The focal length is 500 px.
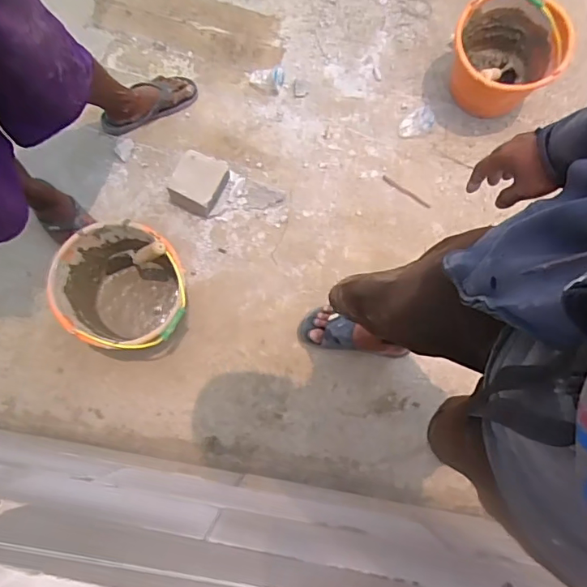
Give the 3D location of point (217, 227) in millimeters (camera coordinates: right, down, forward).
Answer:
(-213, -186, 1409)

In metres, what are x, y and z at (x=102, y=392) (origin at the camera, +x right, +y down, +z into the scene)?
(-0.492, 0.256, 1.289)

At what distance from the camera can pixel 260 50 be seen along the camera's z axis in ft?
5.09

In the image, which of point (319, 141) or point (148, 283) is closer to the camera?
point (148, 283)

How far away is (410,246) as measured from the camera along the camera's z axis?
1394mm

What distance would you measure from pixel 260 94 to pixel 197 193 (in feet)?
1.33

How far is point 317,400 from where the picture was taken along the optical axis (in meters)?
1.30

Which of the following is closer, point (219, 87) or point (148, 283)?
point (148, 283)

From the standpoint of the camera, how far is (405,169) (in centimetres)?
146.7

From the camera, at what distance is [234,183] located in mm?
1433

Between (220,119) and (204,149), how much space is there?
3.97 inches

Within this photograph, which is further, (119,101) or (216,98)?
(216,98)

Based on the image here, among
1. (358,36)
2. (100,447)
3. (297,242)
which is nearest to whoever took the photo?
(100,447)

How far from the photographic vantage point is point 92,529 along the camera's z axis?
60.1 cm

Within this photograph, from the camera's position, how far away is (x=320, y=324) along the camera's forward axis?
1319 millimetres

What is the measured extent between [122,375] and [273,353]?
394mm

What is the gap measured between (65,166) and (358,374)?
99.6 cm

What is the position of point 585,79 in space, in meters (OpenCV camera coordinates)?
(0.874, -0.639, 1.497)

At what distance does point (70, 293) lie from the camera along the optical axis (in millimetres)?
1197

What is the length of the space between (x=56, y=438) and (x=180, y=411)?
0.31 metres

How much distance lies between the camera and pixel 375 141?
148.3cm

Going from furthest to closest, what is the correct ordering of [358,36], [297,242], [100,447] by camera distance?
[358,36] > [297,242] > [100,447]

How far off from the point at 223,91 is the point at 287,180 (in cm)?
35.4
